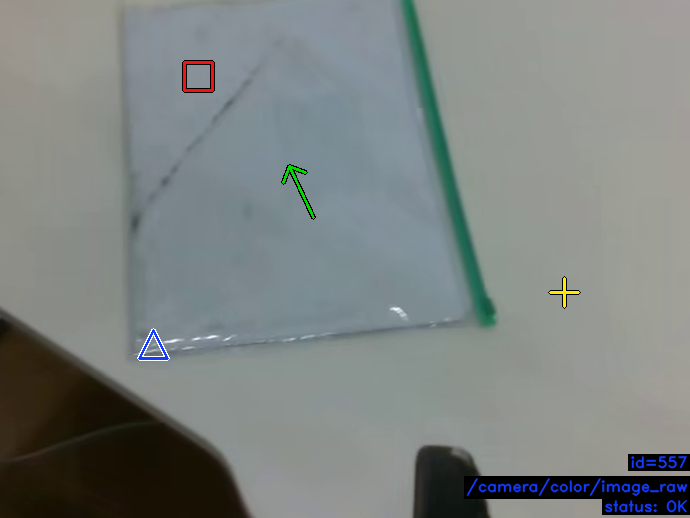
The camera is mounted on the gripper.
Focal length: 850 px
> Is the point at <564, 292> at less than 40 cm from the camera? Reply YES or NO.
NO
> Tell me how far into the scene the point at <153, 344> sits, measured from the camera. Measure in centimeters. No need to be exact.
~52 cm
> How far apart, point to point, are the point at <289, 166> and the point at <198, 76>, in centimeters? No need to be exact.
~11 cm
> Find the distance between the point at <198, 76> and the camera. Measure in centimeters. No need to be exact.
~64 cm
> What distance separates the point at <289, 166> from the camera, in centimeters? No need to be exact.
~60 cm
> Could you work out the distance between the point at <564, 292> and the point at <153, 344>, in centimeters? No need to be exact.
~27 cm
